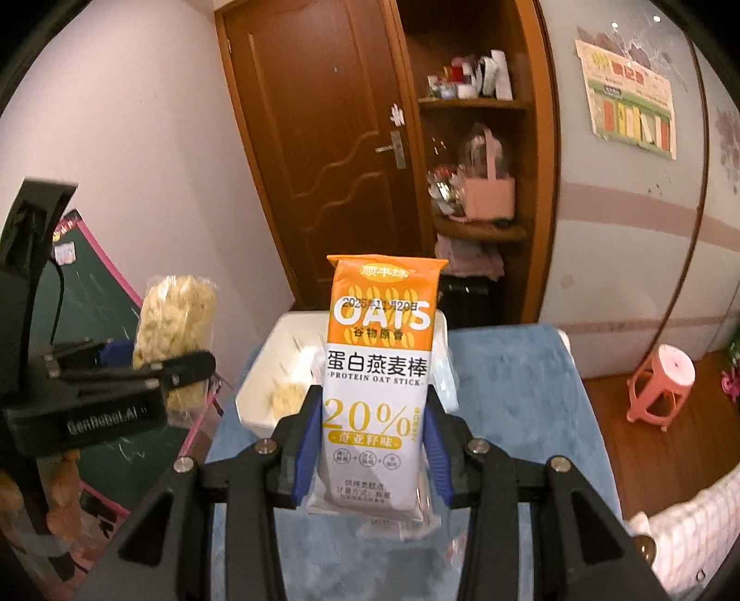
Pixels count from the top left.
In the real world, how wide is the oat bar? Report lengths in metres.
0.039 metres, roughly.

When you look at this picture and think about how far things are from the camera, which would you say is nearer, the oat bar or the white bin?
The oat bar is nearer the lens.

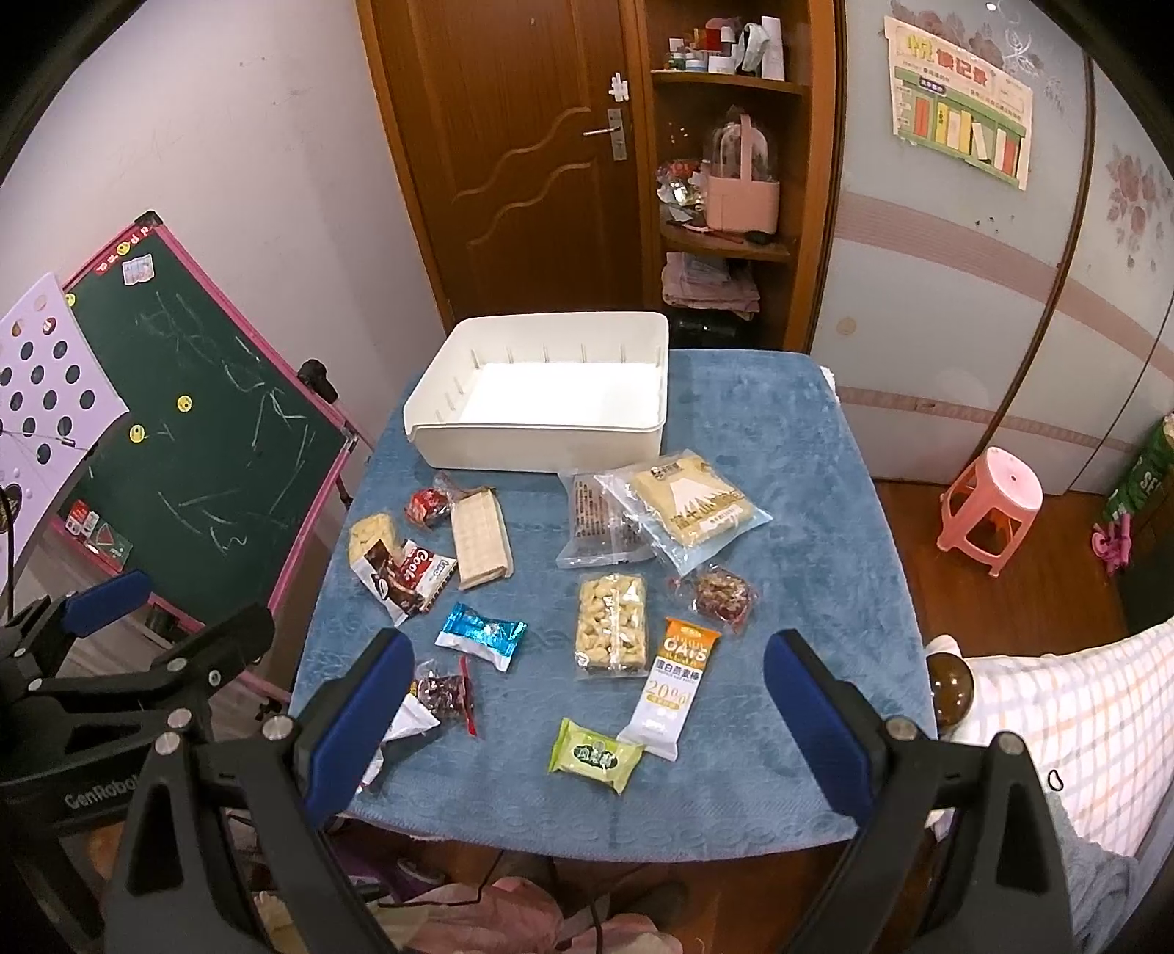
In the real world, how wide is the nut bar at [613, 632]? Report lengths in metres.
0.060 metres, roughly.

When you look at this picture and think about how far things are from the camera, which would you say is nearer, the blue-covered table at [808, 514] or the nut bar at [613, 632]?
The nut bar is nearer the lens.

